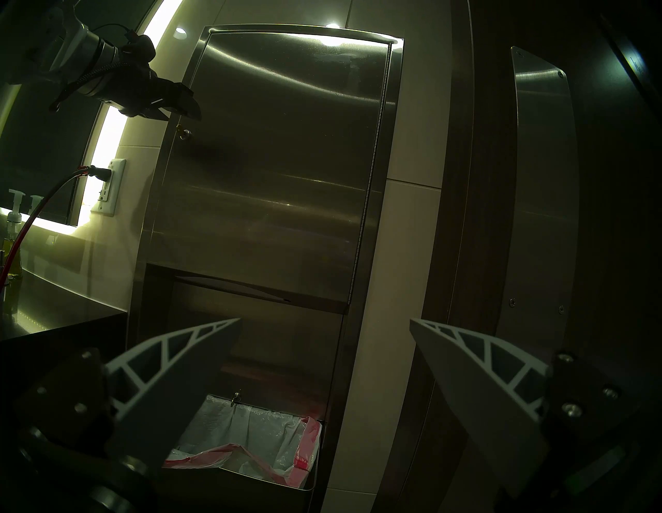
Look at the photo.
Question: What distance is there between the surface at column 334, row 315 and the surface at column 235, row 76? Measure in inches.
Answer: 19.4 in

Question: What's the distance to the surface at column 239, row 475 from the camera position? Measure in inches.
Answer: 12.4 in

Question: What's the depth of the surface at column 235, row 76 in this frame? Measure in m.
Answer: 0.448 m

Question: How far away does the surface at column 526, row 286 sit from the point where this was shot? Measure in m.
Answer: 0.176 m

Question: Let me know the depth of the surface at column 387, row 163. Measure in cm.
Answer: 43.2 cm

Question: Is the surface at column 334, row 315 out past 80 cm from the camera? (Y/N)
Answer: N

